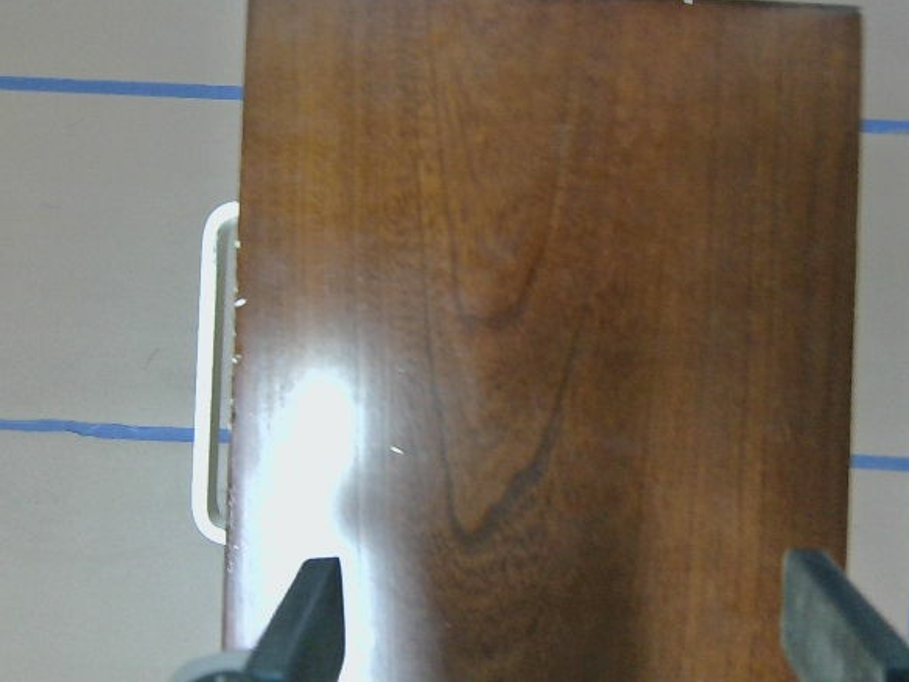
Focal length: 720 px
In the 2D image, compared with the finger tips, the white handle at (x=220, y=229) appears higher.
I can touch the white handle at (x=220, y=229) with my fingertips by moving 16.5 centimetres to the left, 7.5 centimetres up and 23.3 centimetres forward.
